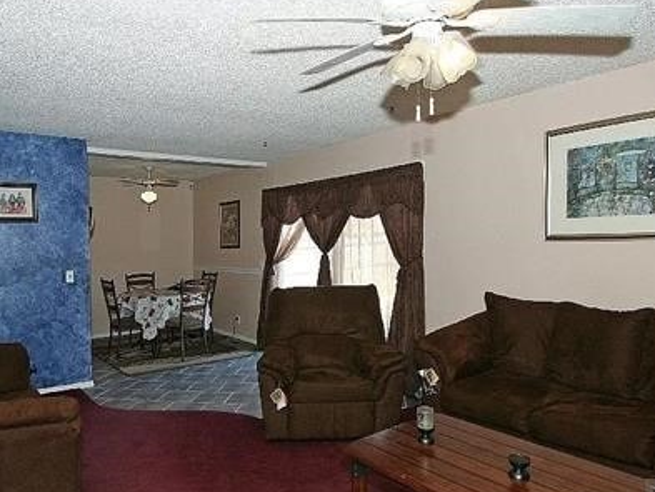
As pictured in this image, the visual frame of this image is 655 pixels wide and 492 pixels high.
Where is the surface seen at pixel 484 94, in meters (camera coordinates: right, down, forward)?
(1.23, -1.20, 4.05)

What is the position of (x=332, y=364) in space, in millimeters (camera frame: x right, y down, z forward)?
(32, 965, 4049)

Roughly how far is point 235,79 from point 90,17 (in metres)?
1.12

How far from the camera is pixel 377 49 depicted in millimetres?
2940

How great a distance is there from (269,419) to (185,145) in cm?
335

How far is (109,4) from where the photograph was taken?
2309 millimetres

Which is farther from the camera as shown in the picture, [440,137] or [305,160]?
[305,160]

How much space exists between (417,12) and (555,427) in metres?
2.42

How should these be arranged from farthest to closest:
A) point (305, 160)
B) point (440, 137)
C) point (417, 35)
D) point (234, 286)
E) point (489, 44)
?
point (234, 286), point (305, 160), point (440, 137), point (489, 44), point (417, 35)

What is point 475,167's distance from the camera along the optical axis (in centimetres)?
442

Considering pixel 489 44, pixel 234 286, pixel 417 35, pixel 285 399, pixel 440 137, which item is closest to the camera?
pixel 417 35

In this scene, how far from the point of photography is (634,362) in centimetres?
319

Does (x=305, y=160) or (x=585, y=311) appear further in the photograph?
(x=305, y=160)

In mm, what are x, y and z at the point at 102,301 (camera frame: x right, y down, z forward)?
(-3677, 898, 7955)

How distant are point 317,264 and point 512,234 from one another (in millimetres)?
2892

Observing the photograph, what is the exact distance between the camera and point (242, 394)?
4.88 metres

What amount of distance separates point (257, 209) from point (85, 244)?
260cm

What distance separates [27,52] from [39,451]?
7.23 ft

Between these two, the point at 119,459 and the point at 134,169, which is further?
the point at 134,169

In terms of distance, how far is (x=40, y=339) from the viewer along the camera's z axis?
4986 millimetres

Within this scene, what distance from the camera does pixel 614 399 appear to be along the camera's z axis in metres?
3.11

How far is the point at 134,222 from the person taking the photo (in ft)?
27.3

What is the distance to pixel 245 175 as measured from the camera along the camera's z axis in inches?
295
